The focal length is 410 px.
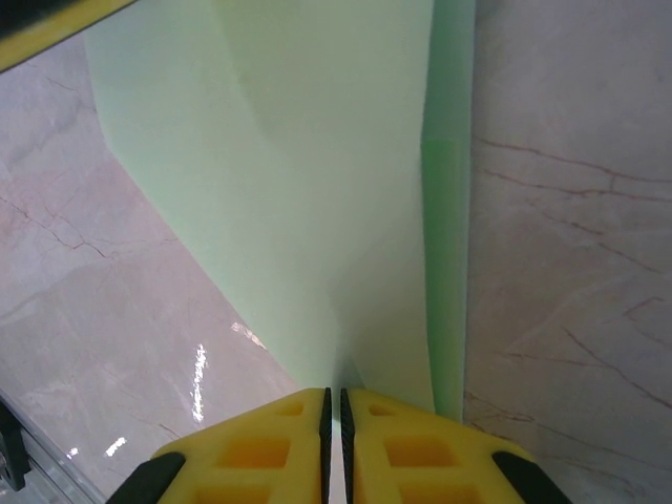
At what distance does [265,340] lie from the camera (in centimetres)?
10.3

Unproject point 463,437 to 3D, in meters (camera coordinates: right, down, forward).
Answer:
(0.022, 0.030, 0.067)

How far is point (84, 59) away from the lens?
0.11 meters

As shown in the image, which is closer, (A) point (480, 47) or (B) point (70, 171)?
(A) point (480, 47)

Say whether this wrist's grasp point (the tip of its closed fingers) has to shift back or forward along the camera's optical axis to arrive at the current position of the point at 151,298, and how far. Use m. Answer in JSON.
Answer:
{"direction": "forward", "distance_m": 0.034}

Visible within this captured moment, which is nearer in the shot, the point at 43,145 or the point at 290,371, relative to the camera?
the point at 290,371

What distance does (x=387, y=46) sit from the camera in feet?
0.21

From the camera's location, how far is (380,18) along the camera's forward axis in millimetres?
63

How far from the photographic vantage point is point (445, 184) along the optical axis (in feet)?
0.22

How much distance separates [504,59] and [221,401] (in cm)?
11.3

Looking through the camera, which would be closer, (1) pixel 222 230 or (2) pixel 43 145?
(1) pixel 222 230

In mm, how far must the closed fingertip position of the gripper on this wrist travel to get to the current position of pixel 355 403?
14

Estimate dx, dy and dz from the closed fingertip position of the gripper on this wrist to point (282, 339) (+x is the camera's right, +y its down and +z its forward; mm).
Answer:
(-13, -14, 6)

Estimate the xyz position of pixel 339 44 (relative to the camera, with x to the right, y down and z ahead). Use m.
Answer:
(0.001, -0.035, 0.068)

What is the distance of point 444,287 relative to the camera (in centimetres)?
7.1

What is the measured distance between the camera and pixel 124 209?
0.391ft

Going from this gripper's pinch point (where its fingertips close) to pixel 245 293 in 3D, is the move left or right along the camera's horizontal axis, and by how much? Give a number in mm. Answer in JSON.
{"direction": "left", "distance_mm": 23}

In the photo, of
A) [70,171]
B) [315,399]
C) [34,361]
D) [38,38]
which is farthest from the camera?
[34,361]

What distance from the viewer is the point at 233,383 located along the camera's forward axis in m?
0.12

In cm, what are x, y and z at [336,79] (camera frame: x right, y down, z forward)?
(0.1, -3.0, 7.0)

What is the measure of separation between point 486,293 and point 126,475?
195 millimetres

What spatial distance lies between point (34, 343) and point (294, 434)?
0.19 m

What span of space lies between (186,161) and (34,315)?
0.15 m

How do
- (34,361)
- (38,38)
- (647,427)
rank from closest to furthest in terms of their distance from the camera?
1. (38,38)
2. (647,427)
3. (34,361)

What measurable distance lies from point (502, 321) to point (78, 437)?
0.23 metres

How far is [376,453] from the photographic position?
0.06m

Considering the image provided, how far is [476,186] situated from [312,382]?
0.06 m
